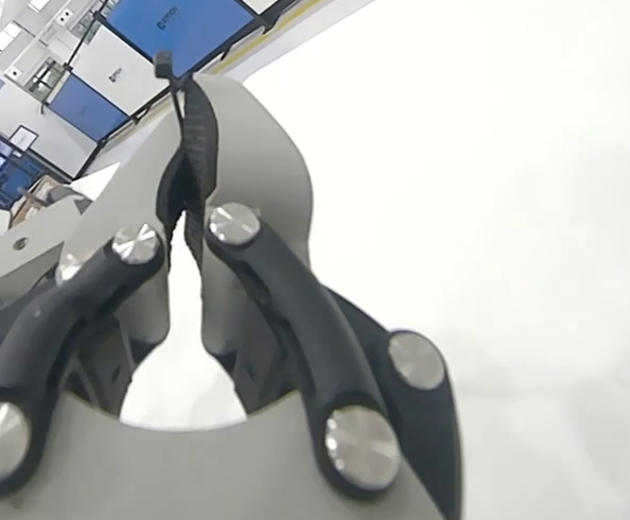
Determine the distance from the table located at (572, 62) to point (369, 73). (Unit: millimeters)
188
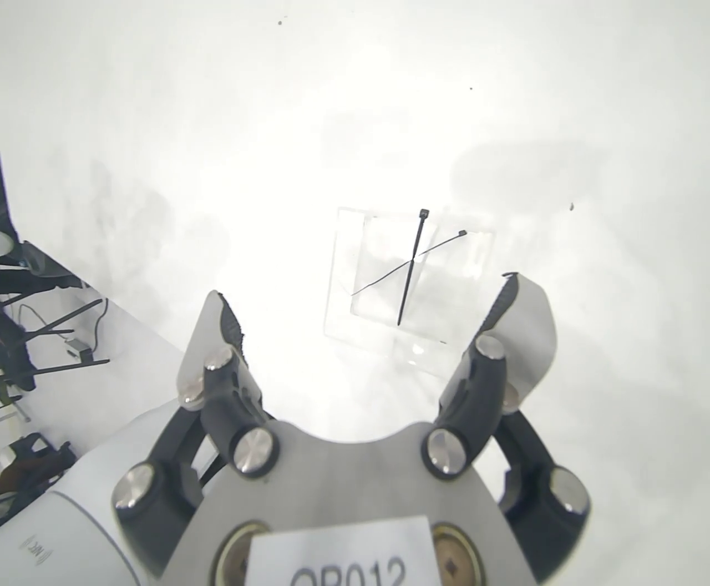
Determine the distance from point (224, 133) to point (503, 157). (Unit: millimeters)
237
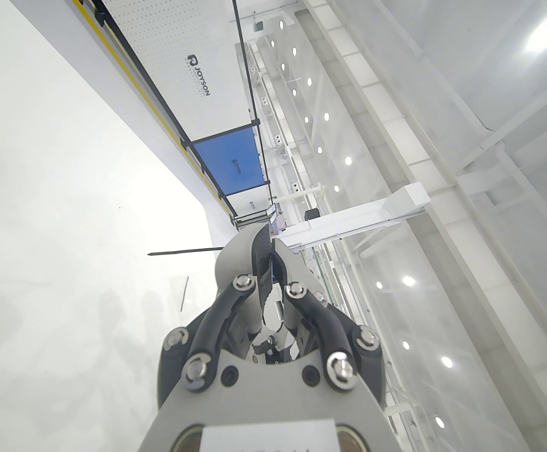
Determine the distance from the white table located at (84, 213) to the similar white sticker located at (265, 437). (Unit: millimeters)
341
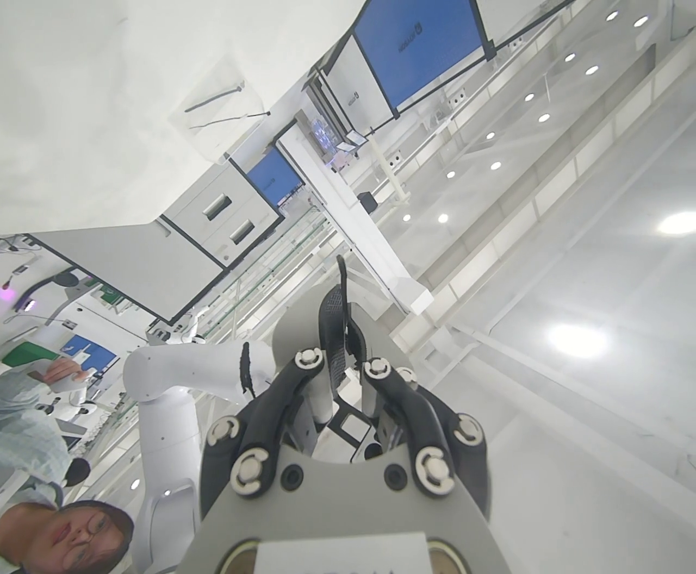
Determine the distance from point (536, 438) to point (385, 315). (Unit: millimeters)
2303
